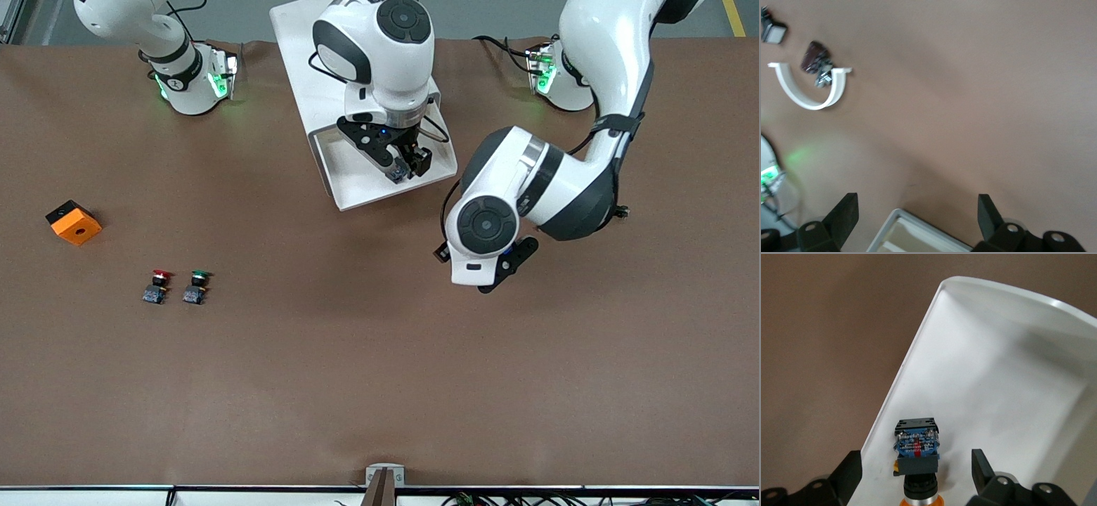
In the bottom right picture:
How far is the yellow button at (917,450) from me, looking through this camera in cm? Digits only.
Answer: 17.3
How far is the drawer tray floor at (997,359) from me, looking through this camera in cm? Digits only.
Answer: 19.4
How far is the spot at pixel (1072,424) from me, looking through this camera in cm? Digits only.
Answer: 19.0
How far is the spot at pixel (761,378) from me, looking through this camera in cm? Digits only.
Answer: 39.3
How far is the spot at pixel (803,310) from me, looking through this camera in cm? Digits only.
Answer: 38.0
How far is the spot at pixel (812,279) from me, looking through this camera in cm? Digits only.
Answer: 37.4
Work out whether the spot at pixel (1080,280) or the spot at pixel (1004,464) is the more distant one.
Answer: spot at pixel (1080,280)
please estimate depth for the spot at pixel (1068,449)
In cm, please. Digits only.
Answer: 18.6
